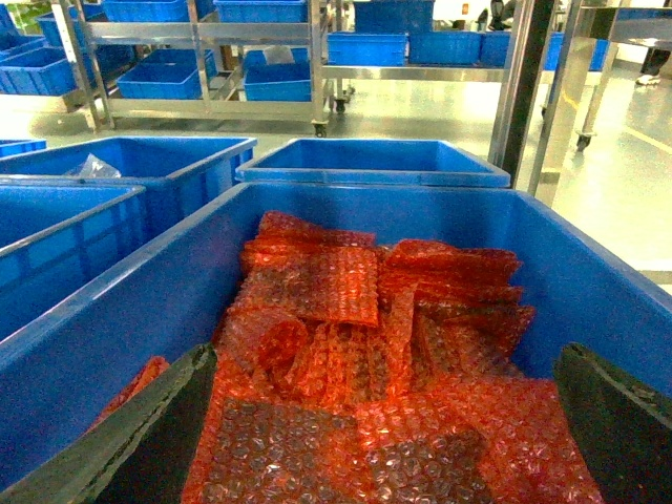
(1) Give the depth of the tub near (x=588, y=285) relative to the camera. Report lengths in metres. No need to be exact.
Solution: Somewhere near 0.32 m.
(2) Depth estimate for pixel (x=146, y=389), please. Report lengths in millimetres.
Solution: I'd estimate 80 mm.
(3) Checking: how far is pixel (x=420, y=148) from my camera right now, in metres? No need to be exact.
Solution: Somewhere near 0.95 m.
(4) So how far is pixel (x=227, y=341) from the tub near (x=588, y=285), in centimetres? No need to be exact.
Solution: approx 29 cm
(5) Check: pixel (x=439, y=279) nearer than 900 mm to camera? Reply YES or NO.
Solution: YES
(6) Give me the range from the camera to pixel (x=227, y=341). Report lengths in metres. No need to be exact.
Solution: 0.35 m, roughly.
